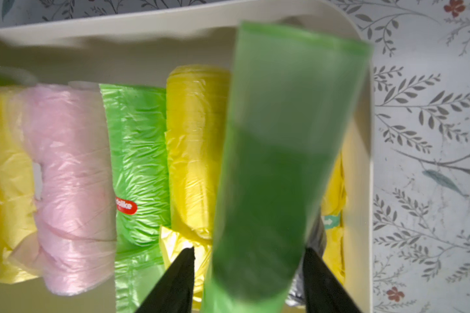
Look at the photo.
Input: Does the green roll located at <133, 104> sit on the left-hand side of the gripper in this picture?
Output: Yes.
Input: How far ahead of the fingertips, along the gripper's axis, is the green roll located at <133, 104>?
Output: About 6.5 cm.
